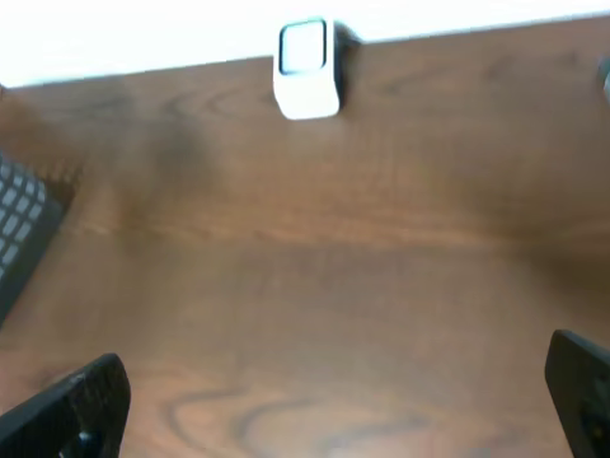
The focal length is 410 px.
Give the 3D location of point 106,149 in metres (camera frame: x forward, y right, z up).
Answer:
(0.745, -0.351, 0.141)

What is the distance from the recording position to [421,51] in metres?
0.604

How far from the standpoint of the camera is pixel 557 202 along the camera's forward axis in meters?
0.439

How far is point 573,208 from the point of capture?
1.410 feet

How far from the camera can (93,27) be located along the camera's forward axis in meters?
0.748

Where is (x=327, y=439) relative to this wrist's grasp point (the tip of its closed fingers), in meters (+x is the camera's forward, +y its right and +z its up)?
(0.318, 0.019, -0.177)

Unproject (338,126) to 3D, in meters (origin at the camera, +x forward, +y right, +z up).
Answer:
(0.591, 0.049, 0.147)

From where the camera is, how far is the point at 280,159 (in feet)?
1.965

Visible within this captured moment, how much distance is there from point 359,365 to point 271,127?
376mm

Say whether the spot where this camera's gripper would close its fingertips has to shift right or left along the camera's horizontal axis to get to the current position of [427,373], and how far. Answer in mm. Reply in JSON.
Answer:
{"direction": "right", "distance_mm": 119}

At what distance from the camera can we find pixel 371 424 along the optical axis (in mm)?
405

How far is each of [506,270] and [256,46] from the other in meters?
0.544

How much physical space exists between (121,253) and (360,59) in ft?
1.533

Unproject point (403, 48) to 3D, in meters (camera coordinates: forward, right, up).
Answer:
(0.617, 0.150, 0.273)

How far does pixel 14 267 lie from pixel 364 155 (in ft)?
1.782

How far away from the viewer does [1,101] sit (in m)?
0.950

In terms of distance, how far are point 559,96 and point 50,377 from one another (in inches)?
29.69

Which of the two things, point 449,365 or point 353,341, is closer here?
point 449,365

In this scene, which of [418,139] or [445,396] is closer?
[445,396]

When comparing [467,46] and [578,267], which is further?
[467,46]

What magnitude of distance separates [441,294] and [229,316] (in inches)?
9.99

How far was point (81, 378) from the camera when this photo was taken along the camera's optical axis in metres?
0.082

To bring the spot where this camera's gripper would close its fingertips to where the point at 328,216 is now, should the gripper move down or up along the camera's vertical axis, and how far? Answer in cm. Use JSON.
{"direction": "up", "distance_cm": 5.0}

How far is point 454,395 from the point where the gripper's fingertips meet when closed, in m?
0.351

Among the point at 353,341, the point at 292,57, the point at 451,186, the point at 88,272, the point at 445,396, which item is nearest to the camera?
the point at 445,396

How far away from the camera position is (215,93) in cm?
71.5

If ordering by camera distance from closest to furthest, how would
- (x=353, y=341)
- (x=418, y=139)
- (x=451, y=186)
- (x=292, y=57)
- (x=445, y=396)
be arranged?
(x=445, y=396) → (x=353, y=341) → (x=451, y=186) → (x=418, y=139) → (x=292, y=57)
